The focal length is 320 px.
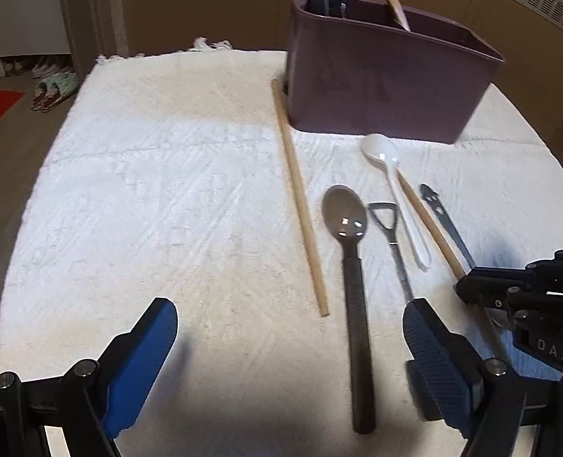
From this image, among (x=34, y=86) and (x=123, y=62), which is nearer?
(x=123, y=62)

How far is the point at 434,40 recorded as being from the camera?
0.607 feet

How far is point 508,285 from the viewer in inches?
5.72

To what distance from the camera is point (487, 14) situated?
0.492 metres

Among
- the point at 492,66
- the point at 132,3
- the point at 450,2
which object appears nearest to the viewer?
the point at 492,66

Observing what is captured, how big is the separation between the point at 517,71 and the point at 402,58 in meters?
0.685

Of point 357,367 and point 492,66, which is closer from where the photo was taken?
point 357,367

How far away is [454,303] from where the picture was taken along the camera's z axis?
0.185 m

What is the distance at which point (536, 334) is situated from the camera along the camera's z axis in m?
0.105

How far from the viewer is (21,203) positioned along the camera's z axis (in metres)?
0.772

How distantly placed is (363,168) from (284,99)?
0.106 meters

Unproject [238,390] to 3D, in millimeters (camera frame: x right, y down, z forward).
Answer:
(-22, 83, 147)

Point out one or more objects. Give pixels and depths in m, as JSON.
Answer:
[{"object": "black-handled spoon", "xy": [357, 318], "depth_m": 0.174}]

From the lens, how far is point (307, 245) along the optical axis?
199mm

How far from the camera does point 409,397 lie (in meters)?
0.149

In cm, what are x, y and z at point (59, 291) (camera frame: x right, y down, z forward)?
(-14.0, 4.1, 16.2)

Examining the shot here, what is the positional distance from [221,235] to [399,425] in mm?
155

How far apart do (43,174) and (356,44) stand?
10.61 inches
